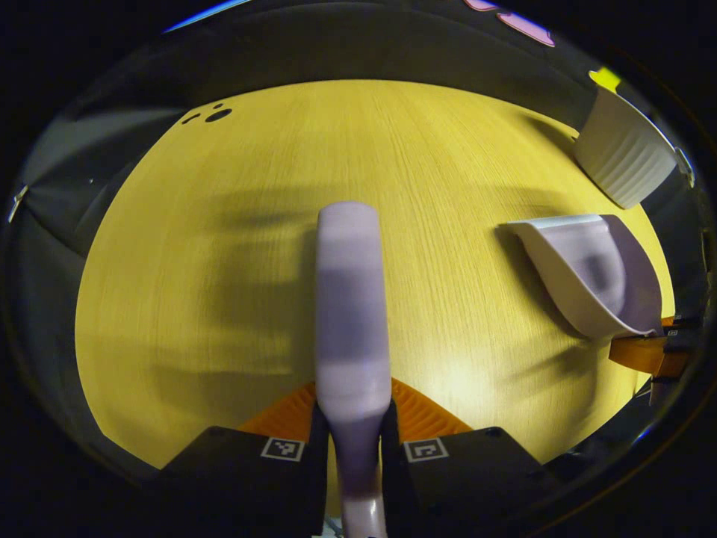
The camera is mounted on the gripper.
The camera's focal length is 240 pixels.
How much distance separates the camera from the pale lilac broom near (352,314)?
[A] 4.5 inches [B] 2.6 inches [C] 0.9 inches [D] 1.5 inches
[A]
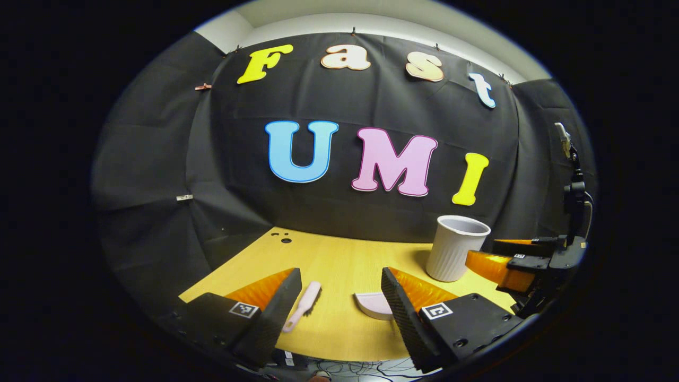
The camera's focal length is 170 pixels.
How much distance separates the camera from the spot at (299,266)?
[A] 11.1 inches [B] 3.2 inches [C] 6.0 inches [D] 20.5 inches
[D]
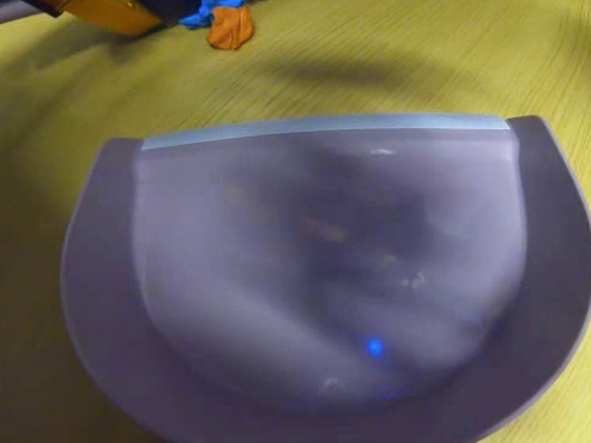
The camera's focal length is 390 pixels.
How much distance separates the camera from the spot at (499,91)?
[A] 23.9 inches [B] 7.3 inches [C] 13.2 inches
[B]
